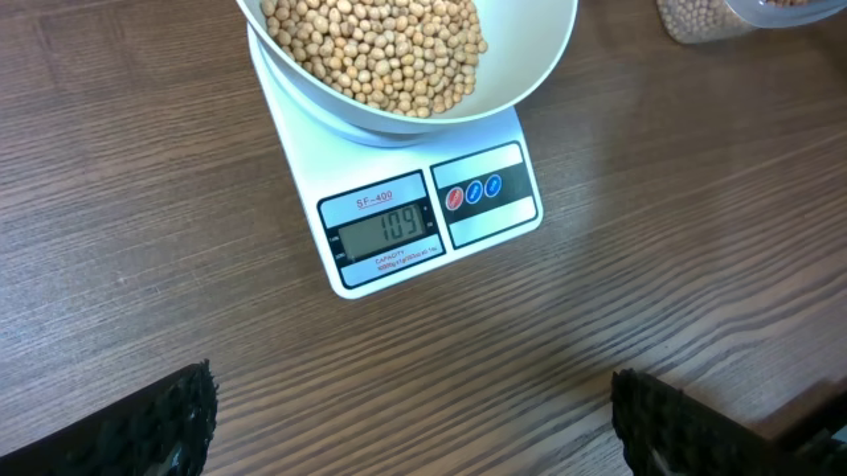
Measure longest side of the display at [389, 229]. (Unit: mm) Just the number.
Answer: 50
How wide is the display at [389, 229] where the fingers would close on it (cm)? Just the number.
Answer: 2.0
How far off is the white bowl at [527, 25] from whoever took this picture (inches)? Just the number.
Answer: 9.2
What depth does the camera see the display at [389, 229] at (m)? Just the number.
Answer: 0.259
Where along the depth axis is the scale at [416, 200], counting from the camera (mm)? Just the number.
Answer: 264
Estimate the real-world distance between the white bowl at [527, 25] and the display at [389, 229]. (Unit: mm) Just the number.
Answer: 138
